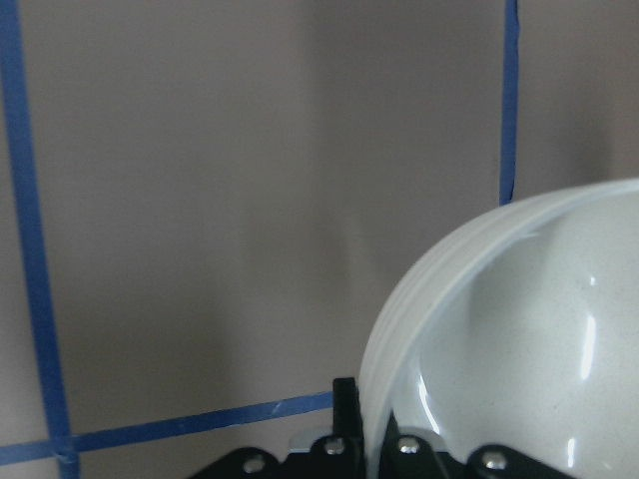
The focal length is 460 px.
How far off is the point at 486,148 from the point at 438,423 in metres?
0.161

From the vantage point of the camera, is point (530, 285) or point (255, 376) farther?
point (255, 376)

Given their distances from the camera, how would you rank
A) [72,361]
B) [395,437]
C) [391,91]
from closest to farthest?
[395,437] < [72,361] < [391,91]

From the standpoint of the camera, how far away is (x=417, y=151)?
260 millimetres

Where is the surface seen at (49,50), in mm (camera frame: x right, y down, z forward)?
(-122, -85, 206)

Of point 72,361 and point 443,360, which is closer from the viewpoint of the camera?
point 443,360

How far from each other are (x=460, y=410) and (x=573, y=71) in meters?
0.217

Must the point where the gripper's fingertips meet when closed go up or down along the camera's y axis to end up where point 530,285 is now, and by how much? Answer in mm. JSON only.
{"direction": "up", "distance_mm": 40}

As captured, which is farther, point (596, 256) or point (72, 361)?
point (72, 361)

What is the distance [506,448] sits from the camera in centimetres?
10.7

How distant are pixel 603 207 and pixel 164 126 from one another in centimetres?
19.0

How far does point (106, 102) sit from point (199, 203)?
0.062 metres

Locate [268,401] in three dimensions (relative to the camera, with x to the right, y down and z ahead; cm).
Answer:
(-3.0, 9.0, 25.9)

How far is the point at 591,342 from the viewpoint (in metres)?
0.186

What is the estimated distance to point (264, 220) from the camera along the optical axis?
243 mm

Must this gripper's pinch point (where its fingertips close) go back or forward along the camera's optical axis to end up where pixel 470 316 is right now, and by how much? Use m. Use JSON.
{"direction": "forward", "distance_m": 0.028}

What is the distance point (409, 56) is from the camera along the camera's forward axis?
0.251 m

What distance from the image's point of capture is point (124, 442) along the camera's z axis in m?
0.241

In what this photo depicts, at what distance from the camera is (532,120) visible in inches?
10.91

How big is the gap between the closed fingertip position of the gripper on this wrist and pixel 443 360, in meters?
0.049

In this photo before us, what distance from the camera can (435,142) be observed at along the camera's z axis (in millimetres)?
262

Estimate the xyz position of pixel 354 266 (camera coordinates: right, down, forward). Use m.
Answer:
(0.018, 0.014, 0.260)

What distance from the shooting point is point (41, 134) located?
8.25 inches

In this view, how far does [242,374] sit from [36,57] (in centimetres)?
18.2

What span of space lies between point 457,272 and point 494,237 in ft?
0.053

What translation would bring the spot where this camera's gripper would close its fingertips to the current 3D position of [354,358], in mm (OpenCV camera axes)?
(7, 11, 108)

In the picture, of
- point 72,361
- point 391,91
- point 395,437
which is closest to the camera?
point 395,437
